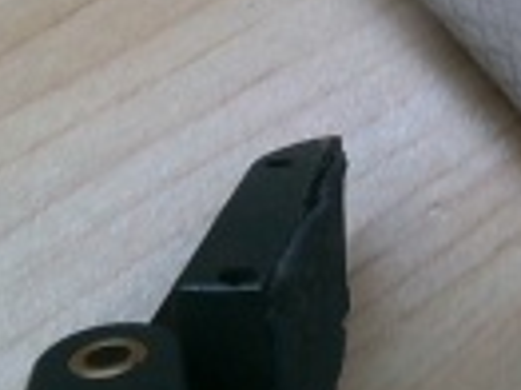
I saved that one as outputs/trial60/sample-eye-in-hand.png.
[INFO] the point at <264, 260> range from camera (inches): 3
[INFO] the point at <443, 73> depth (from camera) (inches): 5
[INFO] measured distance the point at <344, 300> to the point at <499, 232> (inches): 1
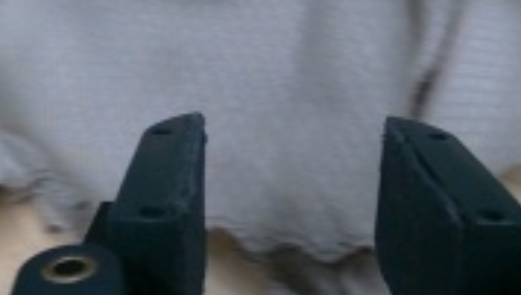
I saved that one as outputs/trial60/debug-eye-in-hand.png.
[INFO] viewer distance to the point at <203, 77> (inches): 5
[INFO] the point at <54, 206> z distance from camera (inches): 5
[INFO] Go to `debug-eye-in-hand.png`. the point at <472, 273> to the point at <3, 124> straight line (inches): 4
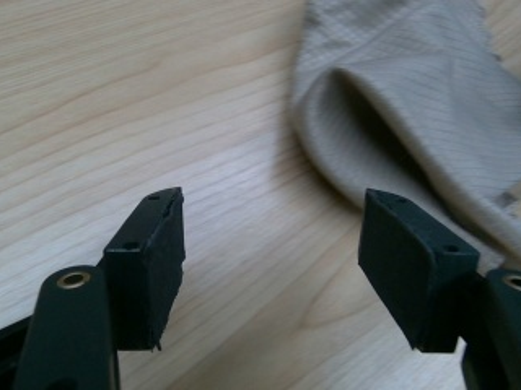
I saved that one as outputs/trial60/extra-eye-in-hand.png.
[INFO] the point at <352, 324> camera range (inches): 5
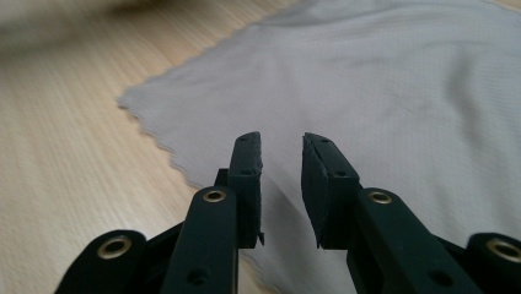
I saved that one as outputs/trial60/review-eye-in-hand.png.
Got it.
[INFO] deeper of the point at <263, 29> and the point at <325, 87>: point at <263, 29>
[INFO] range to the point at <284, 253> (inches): 4
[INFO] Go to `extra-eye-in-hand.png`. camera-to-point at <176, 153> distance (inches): 6
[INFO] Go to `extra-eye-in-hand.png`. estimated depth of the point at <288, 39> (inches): 7
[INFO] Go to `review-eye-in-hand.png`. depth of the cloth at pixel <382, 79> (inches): 6
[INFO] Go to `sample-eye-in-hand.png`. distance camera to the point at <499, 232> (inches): 4
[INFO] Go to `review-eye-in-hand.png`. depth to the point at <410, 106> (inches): 6
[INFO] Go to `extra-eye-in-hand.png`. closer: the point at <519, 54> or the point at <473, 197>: point at <473, 197>
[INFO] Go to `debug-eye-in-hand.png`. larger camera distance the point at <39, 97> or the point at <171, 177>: point at <39, 97>
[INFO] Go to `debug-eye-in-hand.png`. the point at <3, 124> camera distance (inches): 5
